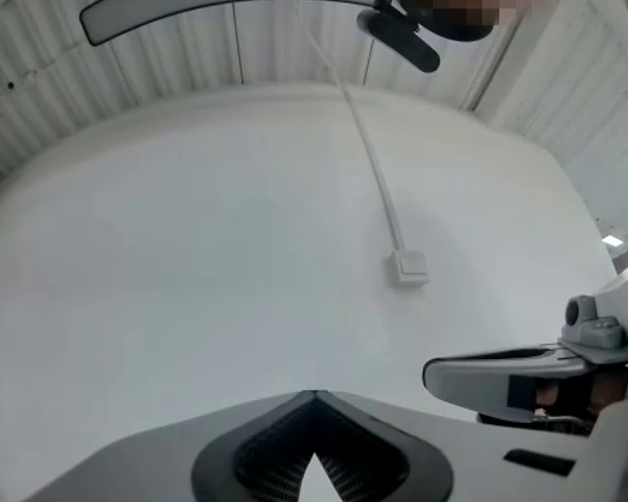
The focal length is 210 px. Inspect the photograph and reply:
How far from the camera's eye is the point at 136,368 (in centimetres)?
36.9

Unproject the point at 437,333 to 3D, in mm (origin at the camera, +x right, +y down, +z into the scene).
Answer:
(314, 198, 467)

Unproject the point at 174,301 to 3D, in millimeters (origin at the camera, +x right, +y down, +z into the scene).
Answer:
(-344, 117, 459)

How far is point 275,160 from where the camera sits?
2.374ft

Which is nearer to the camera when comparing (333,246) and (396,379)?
(396,379)

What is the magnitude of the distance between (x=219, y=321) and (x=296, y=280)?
0.671 feet

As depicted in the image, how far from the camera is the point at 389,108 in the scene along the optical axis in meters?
1.024

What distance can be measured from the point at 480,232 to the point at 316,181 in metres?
0.592

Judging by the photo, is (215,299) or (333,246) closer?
(215,299)

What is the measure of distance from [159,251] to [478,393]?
694mm

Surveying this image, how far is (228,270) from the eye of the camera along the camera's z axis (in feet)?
1.673

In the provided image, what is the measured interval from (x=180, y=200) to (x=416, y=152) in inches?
35.81

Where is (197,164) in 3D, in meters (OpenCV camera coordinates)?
(-0.414, -0.321, 0.703)

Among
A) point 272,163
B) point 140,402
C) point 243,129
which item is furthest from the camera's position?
point 243,129

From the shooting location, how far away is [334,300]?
0.492m

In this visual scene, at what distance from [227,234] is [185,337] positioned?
28.7cm

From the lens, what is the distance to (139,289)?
466mm

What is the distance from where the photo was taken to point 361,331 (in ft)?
1.504

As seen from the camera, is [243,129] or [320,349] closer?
[320,349]

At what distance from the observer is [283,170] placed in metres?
0.699

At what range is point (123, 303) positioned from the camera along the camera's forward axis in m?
0.444

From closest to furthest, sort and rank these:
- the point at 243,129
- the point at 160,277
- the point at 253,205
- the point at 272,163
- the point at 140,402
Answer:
1. the point at 140,402
2. the point at 160,277
3. the point at 253,205
4. the point at 272,163
5. the point at 243,129

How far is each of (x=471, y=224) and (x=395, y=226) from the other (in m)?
0.320
